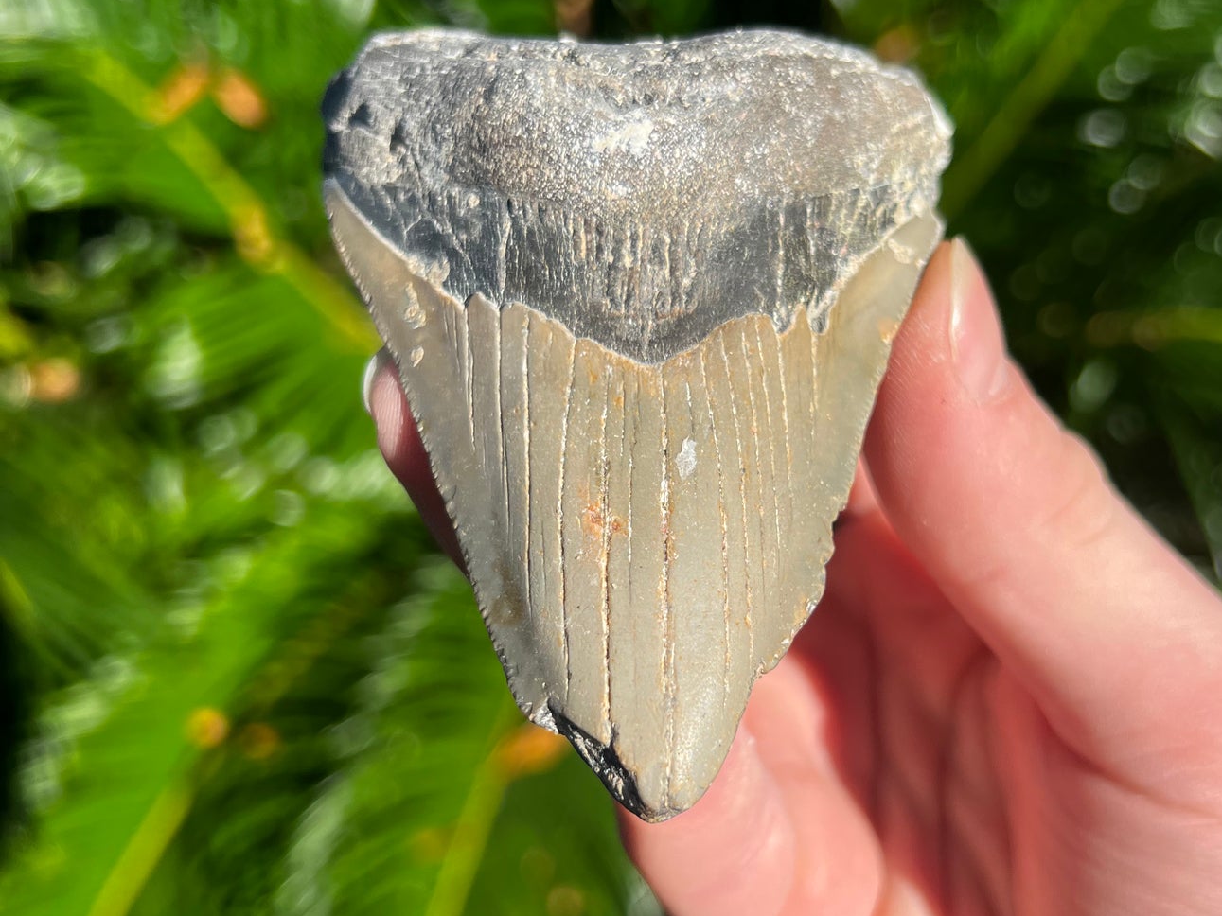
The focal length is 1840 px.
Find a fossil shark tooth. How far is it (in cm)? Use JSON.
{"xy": [637, 343], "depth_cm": 20.1}
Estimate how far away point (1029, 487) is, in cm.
22.1
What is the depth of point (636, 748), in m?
0.192
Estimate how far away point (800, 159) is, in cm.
20.2
